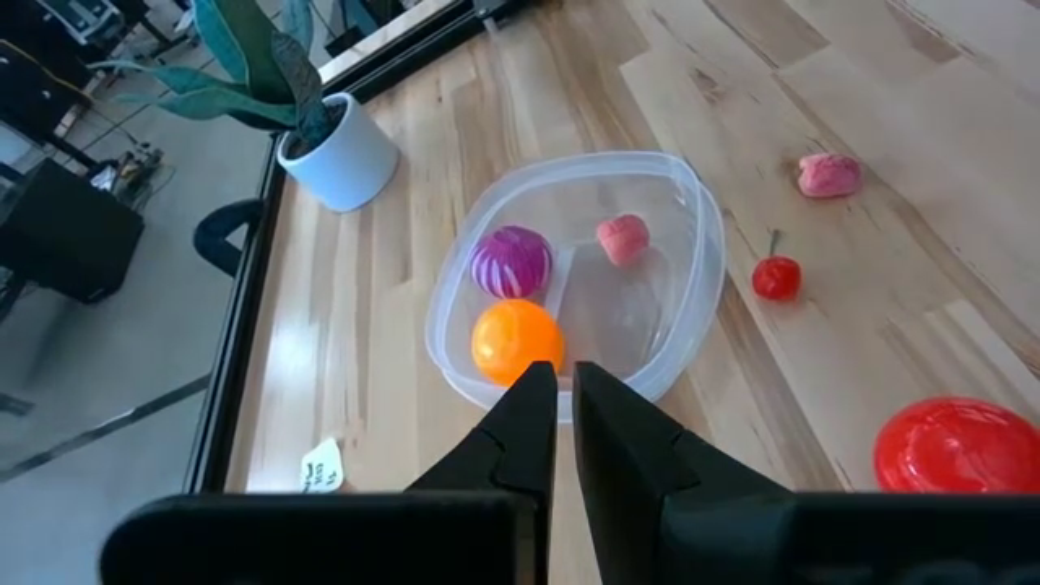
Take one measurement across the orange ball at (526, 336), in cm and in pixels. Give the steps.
Physical size ≈ 5.3 cm
Edge pixels: (471, 353), (558, 327)
Size in pixels = √((558 - 471)² + (353 - 327)²) = 91 px
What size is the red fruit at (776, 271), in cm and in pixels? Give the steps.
Physical size ≈ 2.3 cm
Edge pixels: (776, 255), (776, 299)
Size in pixels = 299 - 255 = 44 px
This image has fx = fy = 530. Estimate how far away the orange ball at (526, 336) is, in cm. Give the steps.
Depth = focal length × physical size / size in pixels = 530 × 5.3 / 91 = 30.9 cm
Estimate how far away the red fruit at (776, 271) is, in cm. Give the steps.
Depth = focal length × physical size / size in pixels = 530 × 2.3 / 44 = 27.7 cm
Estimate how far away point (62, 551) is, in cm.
193.7
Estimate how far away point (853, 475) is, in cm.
22.1
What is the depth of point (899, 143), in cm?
29.2
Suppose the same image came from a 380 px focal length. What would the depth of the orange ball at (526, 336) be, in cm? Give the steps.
Depth = focal length × physical size / size in pixels = 380 × 5.3 / 91 = 22.1 cm
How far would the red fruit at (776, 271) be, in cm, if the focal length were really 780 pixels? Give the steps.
Depth = focal length × physical size / size in pixels = 780 × 2.3 / 44 = 40.8 cm
